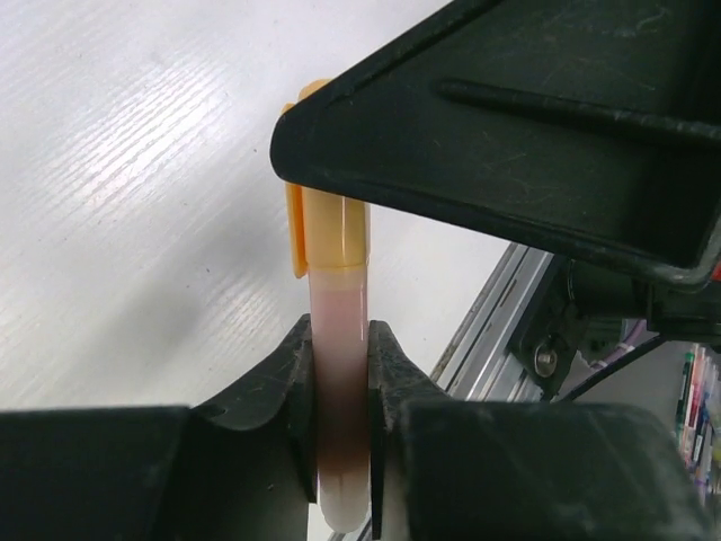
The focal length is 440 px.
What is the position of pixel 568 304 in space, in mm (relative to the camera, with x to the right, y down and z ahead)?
(175, 24, 376)

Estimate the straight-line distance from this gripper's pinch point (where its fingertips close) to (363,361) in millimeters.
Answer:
43

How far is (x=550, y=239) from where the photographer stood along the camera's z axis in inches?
3.13

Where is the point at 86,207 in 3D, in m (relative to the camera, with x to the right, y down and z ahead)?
(-0.120, -0.030, 0.188)

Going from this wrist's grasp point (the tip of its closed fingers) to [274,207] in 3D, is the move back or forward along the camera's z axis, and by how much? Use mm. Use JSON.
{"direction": "forward", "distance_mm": 88}

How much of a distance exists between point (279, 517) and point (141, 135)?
19.1 centimetres

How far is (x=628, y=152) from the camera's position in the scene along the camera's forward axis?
0.247 ft

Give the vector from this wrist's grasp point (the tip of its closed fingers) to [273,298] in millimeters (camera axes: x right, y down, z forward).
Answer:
(-43, -5, 87)

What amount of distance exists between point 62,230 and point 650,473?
214mm

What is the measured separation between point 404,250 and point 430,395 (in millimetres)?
212

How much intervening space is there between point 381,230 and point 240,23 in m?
0.14

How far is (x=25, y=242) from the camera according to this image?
176 millimetres

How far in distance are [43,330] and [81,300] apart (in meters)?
0.02

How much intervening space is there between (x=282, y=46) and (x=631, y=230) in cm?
22.2

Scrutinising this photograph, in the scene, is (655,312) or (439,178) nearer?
(439,178)

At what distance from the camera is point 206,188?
217 mm

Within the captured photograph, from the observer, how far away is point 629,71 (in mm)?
75

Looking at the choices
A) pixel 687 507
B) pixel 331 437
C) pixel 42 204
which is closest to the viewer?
pixel 687 507

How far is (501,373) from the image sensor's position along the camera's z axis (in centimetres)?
34.3

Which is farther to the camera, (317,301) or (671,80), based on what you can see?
(317,301)

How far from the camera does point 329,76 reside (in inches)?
10.17

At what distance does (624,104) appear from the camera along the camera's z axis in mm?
75

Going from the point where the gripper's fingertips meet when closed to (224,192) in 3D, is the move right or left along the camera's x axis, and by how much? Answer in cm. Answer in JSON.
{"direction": "left", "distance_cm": 6.4}

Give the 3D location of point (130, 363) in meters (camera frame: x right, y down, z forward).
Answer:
(-0.105, 0.039, 0.197)

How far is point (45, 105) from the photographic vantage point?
18.0 cm

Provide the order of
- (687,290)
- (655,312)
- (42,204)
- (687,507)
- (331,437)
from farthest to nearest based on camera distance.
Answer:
(655,312)
(42,204)
(331,437)
(687,290)
(687,507)

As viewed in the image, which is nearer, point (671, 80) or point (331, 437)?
point (671, 80)
